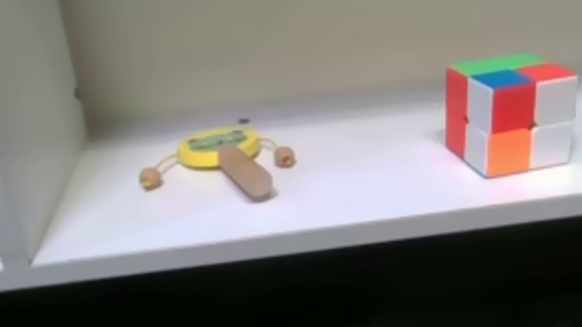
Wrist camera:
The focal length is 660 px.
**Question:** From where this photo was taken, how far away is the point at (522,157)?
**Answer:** Roughly 0.350 meters from the viewpoint.

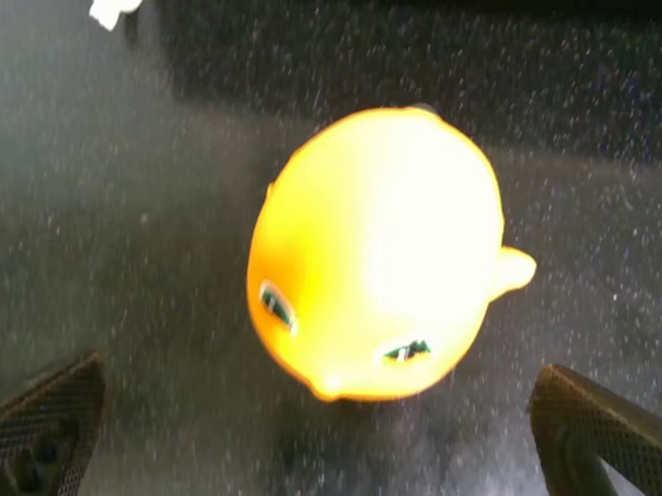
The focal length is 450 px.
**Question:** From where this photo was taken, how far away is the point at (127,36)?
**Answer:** Roughly 0.304 meters from the viewpoint.

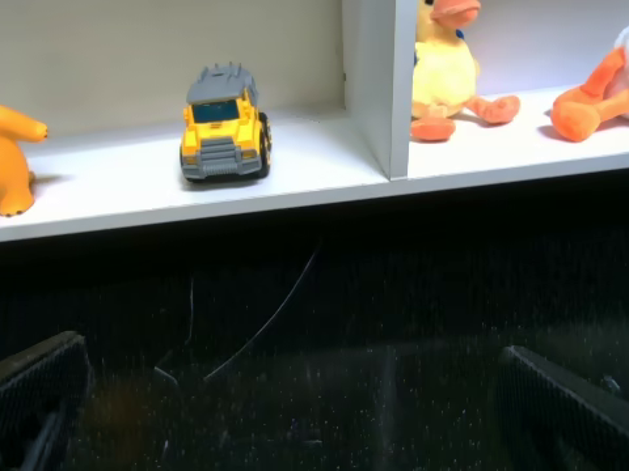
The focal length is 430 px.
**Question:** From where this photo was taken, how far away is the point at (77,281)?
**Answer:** Roughly 0.376 meters from the viewpoint.

